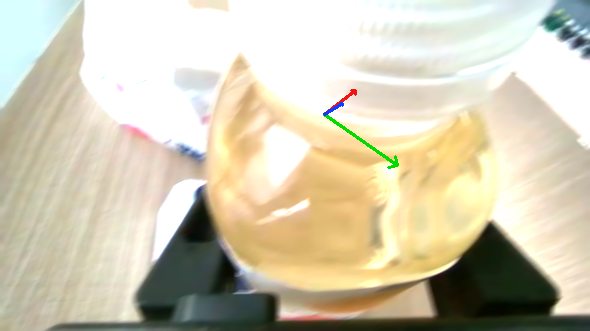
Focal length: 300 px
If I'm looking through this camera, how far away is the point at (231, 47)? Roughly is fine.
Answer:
Around 40 centimeters.
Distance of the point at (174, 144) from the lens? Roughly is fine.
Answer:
Around 30 centimeters.
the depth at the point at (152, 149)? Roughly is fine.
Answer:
Around 30 centimeters.
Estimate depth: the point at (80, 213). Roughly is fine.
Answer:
Around 23 centimeters.
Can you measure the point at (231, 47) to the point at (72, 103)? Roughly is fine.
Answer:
Around 19 centimeters.
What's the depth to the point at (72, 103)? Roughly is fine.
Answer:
Around 29 centimeters.
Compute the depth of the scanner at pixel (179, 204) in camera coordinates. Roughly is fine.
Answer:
Around 22 centimeters.
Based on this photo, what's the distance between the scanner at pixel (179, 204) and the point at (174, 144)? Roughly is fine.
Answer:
Around 10 centimeters.
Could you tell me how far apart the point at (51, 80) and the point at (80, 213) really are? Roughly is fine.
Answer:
Around 15 centimeters.
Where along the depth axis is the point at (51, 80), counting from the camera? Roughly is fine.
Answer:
Around 29 centimeters.
